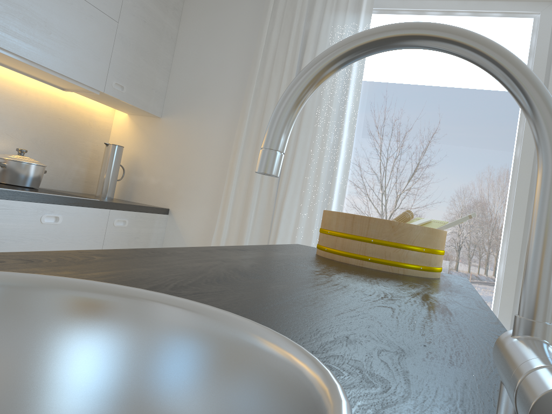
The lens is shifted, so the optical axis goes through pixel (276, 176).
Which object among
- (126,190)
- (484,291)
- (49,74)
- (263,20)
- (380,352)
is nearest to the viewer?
(380,352)

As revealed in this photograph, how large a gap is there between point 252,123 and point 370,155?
2.48 ft

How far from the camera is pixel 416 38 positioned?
0.79 ft

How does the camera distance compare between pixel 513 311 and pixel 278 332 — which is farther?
pixel 513 311

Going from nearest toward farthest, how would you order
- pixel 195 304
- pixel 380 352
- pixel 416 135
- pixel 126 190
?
pixel 380 352
pixel 195 304
pixel 416 135
pixel 126 190

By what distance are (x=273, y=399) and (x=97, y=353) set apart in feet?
0.64

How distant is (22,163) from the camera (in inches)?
95.1

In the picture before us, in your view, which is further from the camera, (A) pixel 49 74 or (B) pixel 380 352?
(A) pixel 49 74

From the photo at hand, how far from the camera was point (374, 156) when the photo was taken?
2876mm

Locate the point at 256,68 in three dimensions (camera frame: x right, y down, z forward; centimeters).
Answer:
(-12, -69, 301)

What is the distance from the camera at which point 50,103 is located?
286 centimetres

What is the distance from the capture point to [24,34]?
7.15 feet

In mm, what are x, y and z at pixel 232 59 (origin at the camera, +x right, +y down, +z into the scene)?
(-288, -781, 3162)

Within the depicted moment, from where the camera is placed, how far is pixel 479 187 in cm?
267

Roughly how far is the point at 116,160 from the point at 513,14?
2.57 meters

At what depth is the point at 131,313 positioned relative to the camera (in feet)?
1.56

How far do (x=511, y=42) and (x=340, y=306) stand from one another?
2609mm

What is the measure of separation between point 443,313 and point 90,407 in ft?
1.65

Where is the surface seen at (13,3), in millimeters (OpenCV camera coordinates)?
(-1159, -765, 2104)

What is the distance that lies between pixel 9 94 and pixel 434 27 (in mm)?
2834

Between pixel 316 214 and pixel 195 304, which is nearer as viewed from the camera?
pixel 195 304

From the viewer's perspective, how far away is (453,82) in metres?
2.78

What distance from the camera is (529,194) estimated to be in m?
2.60
